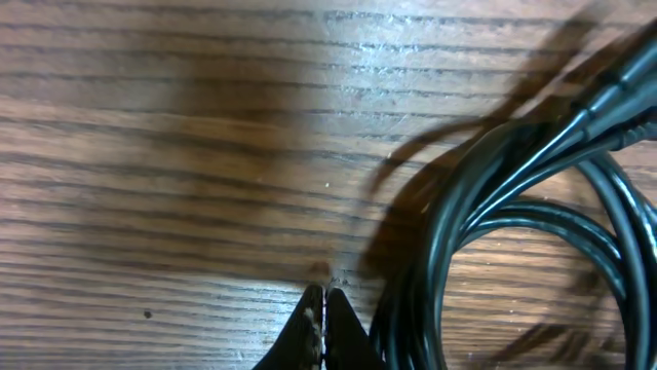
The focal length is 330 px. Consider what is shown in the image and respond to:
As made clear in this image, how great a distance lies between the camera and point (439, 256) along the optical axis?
86 millimetres

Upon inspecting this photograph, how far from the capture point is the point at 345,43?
0.281ft

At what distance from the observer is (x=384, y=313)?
10.1cm

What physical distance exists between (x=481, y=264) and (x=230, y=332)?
0.276ft

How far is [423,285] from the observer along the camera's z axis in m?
0.087

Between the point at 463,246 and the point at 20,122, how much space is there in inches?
4.83

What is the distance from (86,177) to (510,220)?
119 mm

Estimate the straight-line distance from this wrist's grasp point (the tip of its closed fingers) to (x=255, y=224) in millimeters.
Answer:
30

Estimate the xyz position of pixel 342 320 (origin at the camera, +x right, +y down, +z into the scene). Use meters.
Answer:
(0.003, 0.029, 0.071)

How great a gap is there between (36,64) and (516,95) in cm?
12.4

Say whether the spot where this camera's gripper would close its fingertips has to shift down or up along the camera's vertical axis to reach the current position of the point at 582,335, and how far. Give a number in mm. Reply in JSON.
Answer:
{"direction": "down", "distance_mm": 23}

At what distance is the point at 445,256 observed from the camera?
3.41 inches

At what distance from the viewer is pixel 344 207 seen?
9.8 cm

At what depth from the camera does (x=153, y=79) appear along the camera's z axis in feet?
0.269

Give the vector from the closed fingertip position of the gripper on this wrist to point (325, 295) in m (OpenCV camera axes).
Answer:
(0.000, -0.002, 0.000)

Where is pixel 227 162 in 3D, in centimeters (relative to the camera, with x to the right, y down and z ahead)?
(-2.7, -0.6, 9.0)

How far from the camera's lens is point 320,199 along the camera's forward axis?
96 mm

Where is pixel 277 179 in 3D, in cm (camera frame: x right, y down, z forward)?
(-1.4, -0.2, 9.3)

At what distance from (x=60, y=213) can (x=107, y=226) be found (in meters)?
0.012

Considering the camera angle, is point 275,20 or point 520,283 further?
point 520,283

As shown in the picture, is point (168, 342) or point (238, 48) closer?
point (238, 48)

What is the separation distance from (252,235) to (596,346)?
13.8 cm

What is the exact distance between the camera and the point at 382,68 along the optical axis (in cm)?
8.8

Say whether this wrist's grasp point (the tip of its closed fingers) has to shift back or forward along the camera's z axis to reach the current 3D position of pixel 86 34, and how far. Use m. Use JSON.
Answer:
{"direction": "back", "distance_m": 0.018}

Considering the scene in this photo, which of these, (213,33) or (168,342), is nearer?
(213,33)
